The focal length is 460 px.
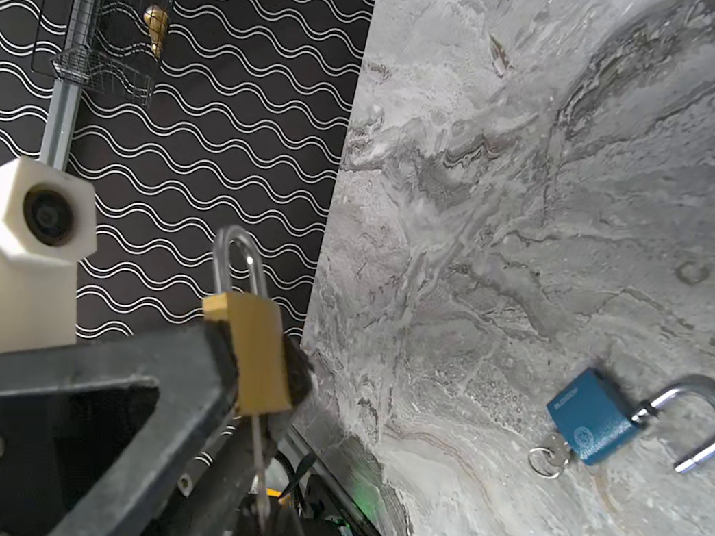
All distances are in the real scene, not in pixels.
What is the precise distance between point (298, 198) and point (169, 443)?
66.4 centimetres

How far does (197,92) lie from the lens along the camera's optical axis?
2.115 ft

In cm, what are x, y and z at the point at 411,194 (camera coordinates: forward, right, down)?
(50.5, 5.0, -7.2)

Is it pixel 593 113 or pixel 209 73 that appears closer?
pixel 593 113

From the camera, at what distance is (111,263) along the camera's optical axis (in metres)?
0.599

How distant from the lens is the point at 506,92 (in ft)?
1.357

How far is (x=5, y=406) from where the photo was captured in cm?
9.6

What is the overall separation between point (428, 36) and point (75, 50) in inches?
17.32

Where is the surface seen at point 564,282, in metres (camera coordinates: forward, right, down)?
(0.329, 0.128, 0.009)

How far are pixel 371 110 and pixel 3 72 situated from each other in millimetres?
483

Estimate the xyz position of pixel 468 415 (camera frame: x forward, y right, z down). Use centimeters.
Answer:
(37.2, 7.9, 10.6)

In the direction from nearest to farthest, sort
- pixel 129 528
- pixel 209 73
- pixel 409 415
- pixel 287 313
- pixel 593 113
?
pixel 129 528, pixel 593 113, pixel 409 415, pixel 209 73, pixel 287 313

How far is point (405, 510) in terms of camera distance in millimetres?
407

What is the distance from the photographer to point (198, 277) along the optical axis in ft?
2.170

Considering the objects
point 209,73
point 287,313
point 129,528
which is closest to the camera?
point 129,528

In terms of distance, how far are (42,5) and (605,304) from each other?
68.7 centimetres

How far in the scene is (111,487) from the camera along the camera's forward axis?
83mm

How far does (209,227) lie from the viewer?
0.664m

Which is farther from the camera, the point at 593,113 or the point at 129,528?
the point at 593,113

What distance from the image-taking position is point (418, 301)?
0.456 meters

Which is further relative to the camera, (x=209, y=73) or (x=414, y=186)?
(x=209, y=73)

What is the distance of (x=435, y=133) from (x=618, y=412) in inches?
11.80

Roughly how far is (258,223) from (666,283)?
532mm
